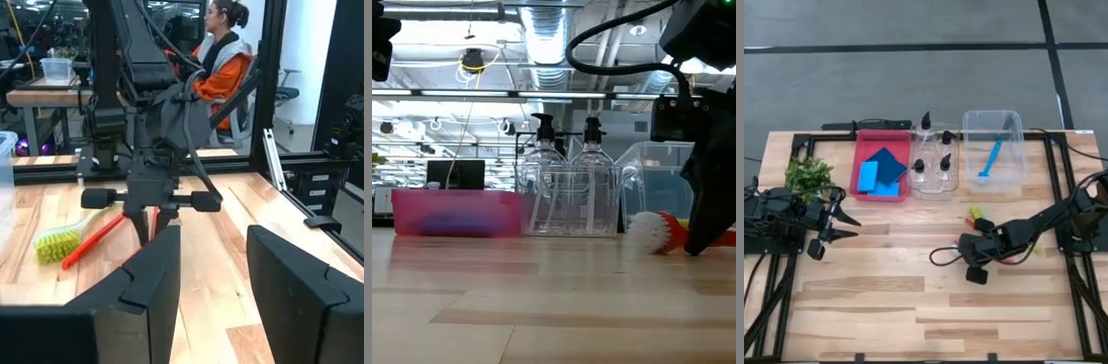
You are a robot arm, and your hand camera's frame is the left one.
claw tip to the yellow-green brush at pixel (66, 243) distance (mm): 405
